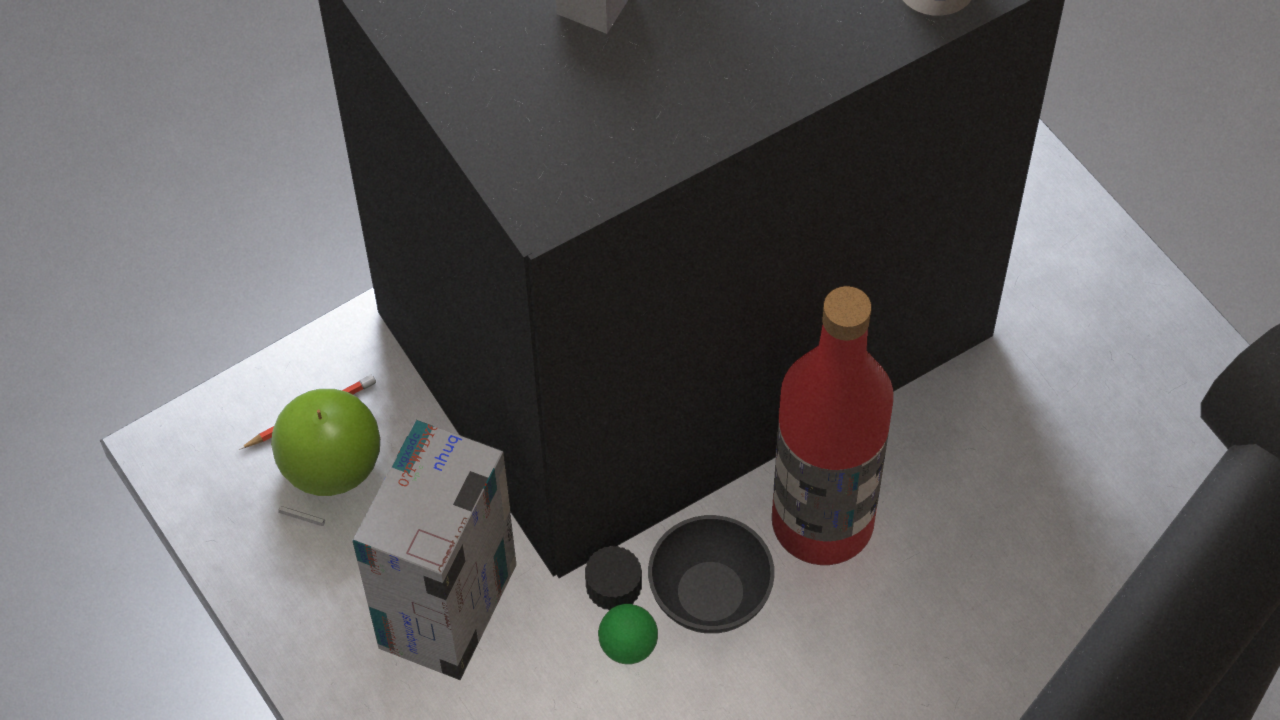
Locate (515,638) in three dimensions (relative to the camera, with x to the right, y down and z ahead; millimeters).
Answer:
(-90, 200, 1842)

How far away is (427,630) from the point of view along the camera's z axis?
176.8cm

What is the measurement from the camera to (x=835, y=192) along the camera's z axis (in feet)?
5.369

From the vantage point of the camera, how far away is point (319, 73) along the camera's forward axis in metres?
2.943

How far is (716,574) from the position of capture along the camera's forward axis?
1861mm

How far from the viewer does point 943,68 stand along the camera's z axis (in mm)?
1588

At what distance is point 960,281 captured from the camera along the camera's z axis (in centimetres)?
185.2

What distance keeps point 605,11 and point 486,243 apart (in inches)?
6.23

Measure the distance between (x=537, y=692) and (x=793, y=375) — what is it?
0.305 m

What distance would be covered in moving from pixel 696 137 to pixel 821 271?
0.214 m

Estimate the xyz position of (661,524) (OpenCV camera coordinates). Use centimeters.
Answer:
(1.6, 12.1, 188.7)

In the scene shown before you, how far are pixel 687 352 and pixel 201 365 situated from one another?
116.7 centimetres

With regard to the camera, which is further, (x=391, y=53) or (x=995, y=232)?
(x=995, y=232)

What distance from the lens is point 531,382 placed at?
1628 mm

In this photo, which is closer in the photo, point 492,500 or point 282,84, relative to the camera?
point 492,500

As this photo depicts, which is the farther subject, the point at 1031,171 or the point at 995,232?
the point at 1031,171

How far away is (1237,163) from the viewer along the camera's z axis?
286.7cm
